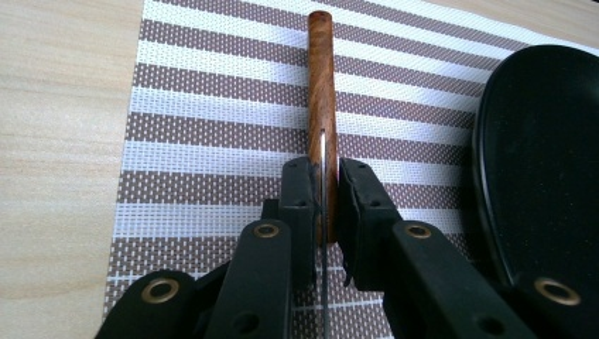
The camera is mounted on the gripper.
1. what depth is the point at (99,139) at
10 cm
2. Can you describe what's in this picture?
Two black gripper fingers hold a slim utensil with a brown wooden handle over a brown and white striped mat on a light wooden table, with a dark plate at the right.
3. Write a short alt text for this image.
A black gripper closes around a thin utensil with a wooden handle on a striped placemat, beside a black plate.
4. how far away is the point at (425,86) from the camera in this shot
17 cm
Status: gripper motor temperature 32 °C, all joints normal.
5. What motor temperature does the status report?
32 °C
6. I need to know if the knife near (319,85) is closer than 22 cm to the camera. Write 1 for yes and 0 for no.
1
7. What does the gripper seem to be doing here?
Gripping a wooden-handled utensil
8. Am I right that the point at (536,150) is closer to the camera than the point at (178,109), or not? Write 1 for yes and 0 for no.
0
